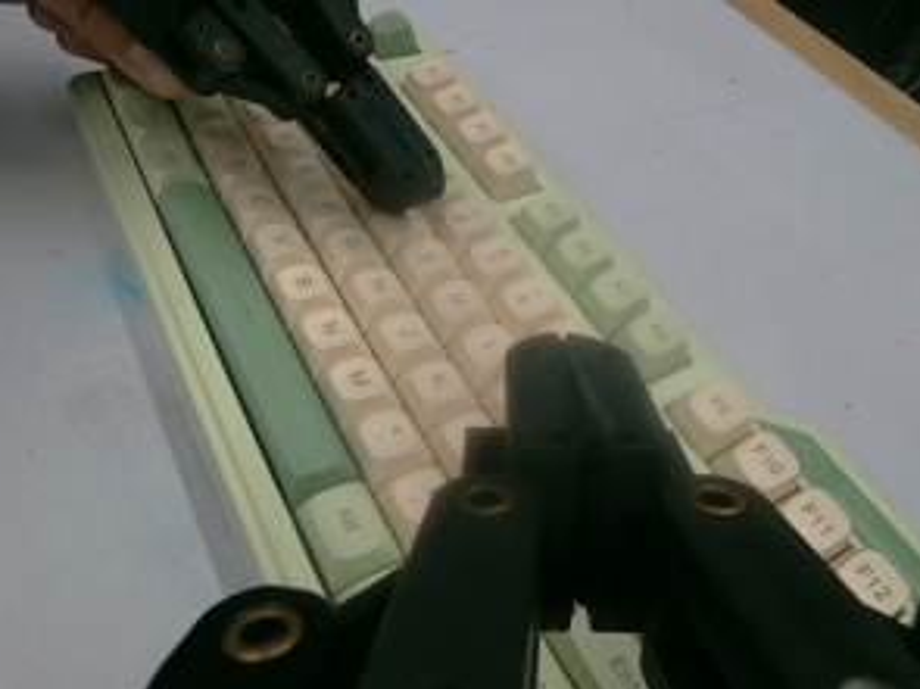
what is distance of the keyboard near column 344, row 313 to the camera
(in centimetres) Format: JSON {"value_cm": 19.4}
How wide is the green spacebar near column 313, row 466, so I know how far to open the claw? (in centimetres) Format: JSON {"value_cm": 1.6}
